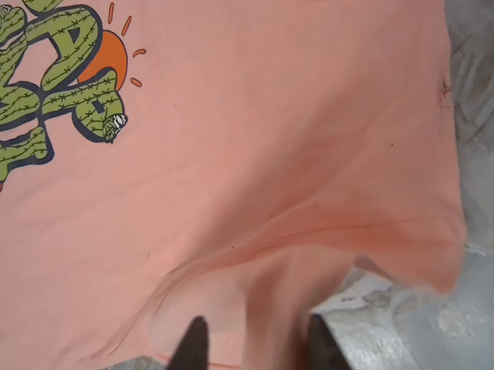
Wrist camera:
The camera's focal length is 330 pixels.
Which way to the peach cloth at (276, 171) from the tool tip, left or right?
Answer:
Right
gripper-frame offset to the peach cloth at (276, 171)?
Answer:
Right 1.5 centimetres, then down 2.8 centimetres, then forward 13.0 centimetres
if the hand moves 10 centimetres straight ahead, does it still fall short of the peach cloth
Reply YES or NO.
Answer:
YES
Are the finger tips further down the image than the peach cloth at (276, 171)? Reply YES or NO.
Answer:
YES
